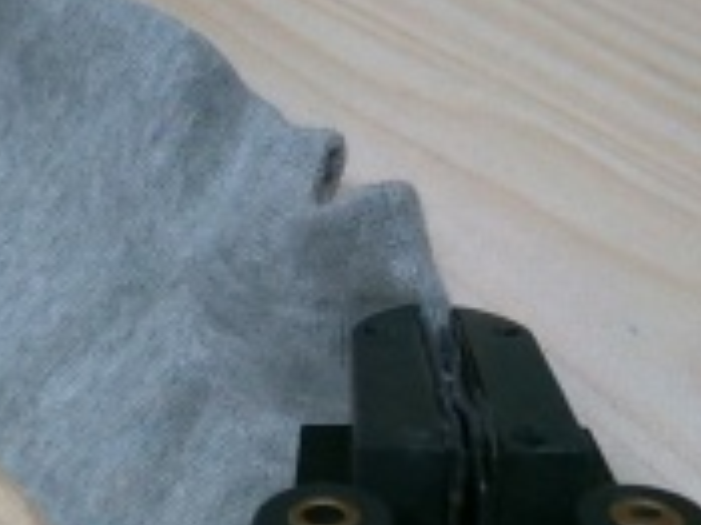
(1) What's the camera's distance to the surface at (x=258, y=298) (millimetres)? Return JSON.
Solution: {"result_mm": 136}
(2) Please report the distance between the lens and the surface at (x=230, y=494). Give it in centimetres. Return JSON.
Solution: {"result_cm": 12.0}
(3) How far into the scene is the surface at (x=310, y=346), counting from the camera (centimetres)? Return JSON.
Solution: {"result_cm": 12.8}
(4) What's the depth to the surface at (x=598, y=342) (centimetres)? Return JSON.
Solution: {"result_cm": 15.1}
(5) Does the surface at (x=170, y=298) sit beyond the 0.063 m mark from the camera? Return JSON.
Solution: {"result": true}
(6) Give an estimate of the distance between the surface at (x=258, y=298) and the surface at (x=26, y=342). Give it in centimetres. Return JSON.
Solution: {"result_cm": 4.1}
